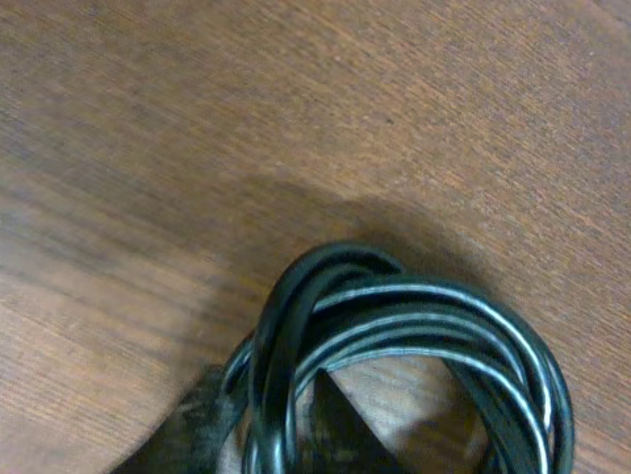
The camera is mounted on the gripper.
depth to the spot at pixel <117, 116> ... 13 cm
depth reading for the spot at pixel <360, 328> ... 11 cm
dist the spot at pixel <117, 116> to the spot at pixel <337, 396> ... 10 cm
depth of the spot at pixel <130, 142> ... 13 cm
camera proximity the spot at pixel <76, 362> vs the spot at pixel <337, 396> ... The spot at pixel <337, 396>
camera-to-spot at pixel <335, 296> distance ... 12 cm
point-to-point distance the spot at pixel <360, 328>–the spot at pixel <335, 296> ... 1 cm
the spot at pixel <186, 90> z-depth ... 13 cm
